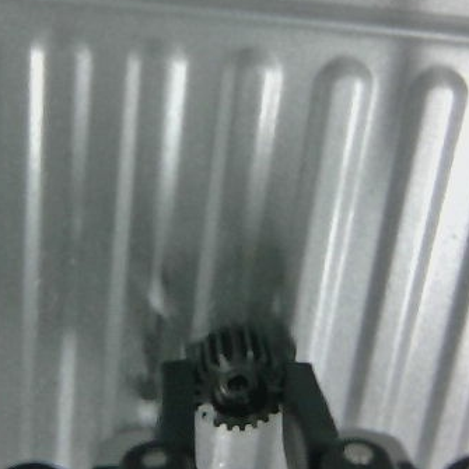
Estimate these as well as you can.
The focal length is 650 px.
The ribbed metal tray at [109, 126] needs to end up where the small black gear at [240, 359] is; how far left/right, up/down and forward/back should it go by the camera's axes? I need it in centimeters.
Right 2.9 centimeters, then down 5.2 centimeters, then forward 0.6 centimeters
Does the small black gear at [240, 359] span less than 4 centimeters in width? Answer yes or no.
Yes
